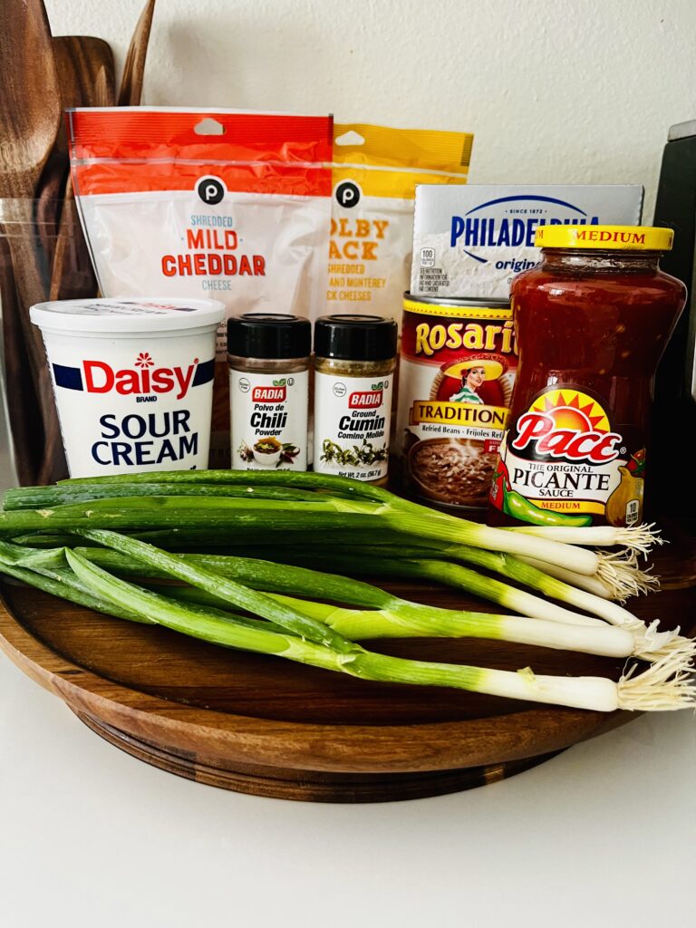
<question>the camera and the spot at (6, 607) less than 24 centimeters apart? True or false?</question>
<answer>False</answer>
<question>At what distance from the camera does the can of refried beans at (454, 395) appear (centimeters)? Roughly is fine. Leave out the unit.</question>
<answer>62</answer>
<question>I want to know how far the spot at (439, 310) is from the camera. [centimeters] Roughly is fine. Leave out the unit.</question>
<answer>61</answer>
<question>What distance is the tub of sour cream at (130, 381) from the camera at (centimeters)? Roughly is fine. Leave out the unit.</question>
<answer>57</answer>
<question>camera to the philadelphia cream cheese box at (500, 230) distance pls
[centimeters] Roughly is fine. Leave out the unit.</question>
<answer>63</answer>
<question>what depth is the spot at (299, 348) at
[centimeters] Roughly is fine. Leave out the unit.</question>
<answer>60</answer>
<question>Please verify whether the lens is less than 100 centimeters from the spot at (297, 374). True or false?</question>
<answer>True</answer>
